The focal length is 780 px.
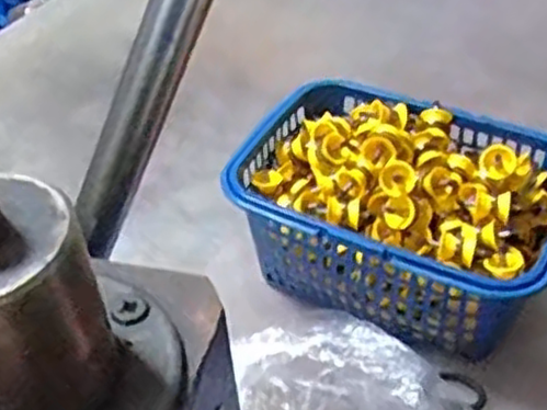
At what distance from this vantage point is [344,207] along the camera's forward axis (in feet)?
1.849

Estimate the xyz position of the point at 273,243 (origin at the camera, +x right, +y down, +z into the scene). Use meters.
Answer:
(0.000, 0.030, 0.594)

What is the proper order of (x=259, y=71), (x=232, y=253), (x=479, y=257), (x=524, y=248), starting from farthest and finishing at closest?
(x=259, y=71) > (x=232, y=253) > (x=524, y=248) > (x=479, y=257)

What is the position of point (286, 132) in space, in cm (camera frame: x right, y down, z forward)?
(1.1, -6.0, 63.8)

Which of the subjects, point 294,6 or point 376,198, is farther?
point 294,6

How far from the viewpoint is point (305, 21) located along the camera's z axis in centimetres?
96.7

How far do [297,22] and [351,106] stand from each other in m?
0.334

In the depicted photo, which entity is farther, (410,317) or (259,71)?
(259,71)

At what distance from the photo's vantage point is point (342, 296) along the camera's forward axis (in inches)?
22.92

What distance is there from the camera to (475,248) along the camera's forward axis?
1.753 ft

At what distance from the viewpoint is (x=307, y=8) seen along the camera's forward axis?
3.258 ft

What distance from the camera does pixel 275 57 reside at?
0.912m

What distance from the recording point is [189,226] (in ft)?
2.298

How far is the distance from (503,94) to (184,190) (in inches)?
15.01

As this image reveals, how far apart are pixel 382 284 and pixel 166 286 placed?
1.307 ft

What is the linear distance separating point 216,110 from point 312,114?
189 millimetres

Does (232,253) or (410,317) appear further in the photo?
(232,253)

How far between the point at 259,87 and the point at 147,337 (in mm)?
727

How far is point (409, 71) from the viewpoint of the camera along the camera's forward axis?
905 millimetres

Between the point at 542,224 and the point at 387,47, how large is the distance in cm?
40.1

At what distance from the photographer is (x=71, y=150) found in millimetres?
787

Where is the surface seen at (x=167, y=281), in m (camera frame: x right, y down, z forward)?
(-0.023, 0.017, 0.170)

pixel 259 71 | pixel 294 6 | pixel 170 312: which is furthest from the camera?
pixel 294 6
